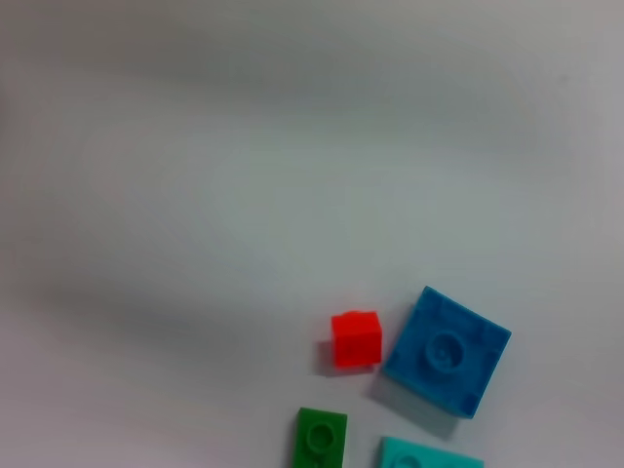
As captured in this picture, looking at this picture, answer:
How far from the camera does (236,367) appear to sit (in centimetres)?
20.0

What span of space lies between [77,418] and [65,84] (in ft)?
0.41

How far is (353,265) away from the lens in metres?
0.21

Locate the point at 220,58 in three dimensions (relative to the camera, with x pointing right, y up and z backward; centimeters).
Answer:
(-3.4, 7.1, -23.7)

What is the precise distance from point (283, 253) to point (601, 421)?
0.393 ft

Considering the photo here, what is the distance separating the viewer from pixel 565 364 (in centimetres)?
20.3

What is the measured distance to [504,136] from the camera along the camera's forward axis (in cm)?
22.9

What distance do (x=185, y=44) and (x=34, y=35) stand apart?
0.06 metres

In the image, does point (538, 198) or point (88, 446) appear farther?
point (538, 198)

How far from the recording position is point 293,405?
0.646ft

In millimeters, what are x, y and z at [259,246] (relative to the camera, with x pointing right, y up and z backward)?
(-17, -3, -213)

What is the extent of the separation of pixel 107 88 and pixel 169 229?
0.06 m

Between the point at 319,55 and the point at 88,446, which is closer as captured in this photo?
the point at 88,446

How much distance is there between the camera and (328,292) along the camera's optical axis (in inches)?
8.22

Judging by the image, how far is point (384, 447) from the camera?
0.623 feet

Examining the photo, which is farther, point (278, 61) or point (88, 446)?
point (278, 61)

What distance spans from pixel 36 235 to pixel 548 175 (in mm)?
188

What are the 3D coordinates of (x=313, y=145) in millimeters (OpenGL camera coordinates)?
(3, 35, -226)

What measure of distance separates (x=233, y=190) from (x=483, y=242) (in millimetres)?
93

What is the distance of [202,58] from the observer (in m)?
0.24

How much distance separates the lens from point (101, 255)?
0.690ft
